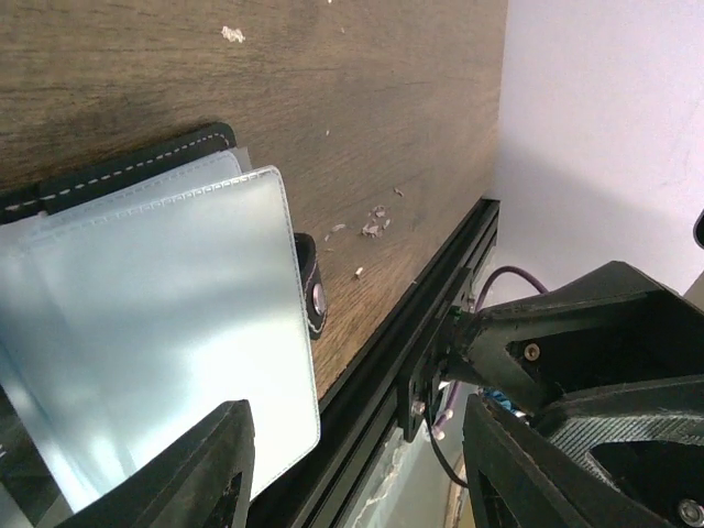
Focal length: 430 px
**Question:** Can you tell how far the point at x=177, y=110 is from the camera?
**Answer:** Roughly 11.1 cm.

**Question:** distance from the point at x=680, y=384 to the point at x=275, y=157?
**Answer:** My estimate is 13.6 cm.

**Question:** Out of the point at x=361, y=92 and the point at x=549, y=229, which is closer in?
**Answer:** The point at x=361, y=92 is closer to the camera.

